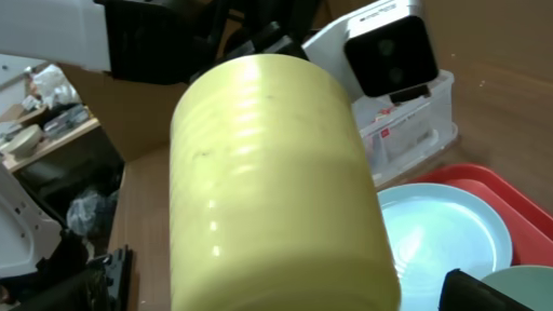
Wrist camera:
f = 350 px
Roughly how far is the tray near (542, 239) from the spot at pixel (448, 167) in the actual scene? 0.135 m.
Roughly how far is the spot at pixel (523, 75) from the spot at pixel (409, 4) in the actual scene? 0.530 m.
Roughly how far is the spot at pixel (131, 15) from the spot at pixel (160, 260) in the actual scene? 0.443 m.
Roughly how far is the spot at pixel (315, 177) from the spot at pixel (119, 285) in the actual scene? 0.527 m.
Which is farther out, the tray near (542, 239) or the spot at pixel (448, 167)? The spot at pixel (448, 167).
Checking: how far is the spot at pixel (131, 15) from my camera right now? 0.223 m.
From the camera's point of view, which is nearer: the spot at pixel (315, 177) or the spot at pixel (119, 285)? The spot at pixel (315, 177).
